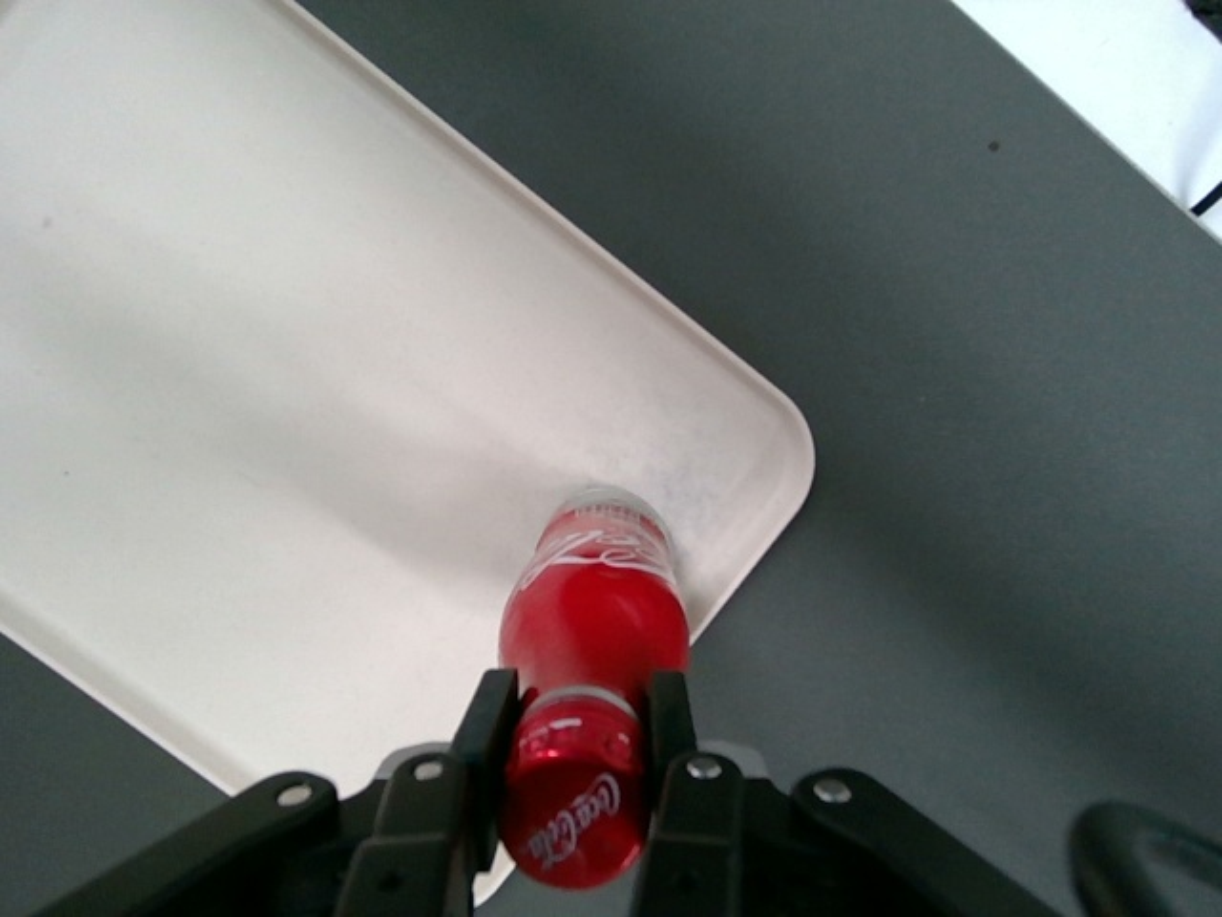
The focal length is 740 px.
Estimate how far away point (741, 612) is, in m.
0.319
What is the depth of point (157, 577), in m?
0.302
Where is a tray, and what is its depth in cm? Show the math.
Pixel: (287, 383)
Edge pixels: (65, 675), (482, 155)
Size in pixels = sqrt((482 - 65)^2 + (675 - 155)^2) = 667 px
True size: about 27.6 cm
Depth = focal length * true size / size in pixels = 740 * 27.6 / 667 = 30.6 cm
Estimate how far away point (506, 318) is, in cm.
30.6
